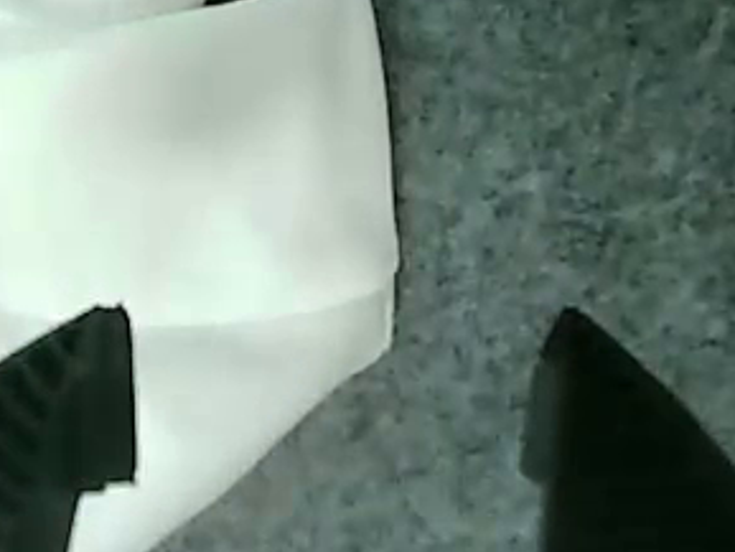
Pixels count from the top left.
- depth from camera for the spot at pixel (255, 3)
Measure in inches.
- 5.8in.
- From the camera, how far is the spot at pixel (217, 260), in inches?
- 6.1in.
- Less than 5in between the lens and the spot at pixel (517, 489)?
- No.
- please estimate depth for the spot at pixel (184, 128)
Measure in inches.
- 5.7in.
